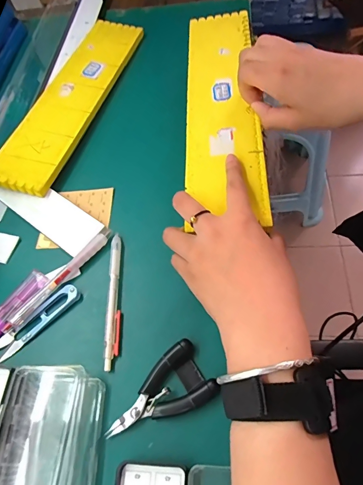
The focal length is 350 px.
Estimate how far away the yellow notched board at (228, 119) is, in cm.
40.2
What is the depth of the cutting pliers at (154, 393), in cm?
29.4
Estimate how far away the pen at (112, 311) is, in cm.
34.5
